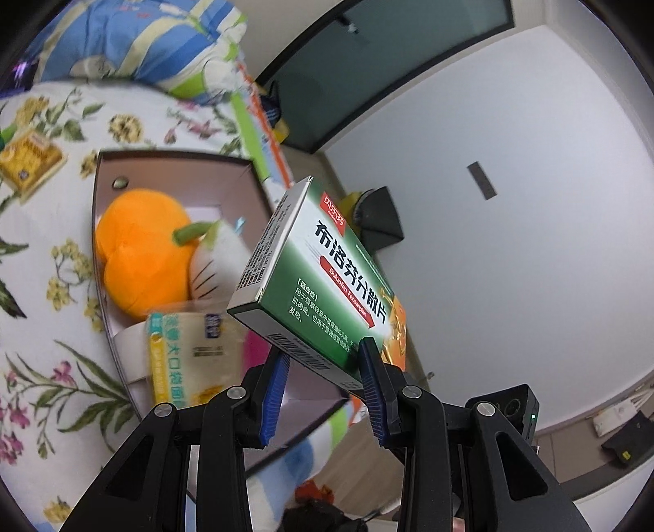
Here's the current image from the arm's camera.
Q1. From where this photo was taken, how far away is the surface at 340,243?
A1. Estimated at 0.123 metres.

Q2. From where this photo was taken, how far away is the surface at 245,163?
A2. Estimated at 0.300 metres.

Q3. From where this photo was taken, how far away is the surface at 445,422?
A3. Estimated at 0.061 metres.

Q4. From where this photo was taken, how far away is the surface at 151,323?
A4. Estimated at 0.157 metres.

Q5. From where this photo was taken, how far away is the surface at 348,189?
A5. Estimated at 1.877 metres.

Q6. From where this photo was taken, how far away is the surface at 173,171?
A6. Estimated at 0.245 metres.

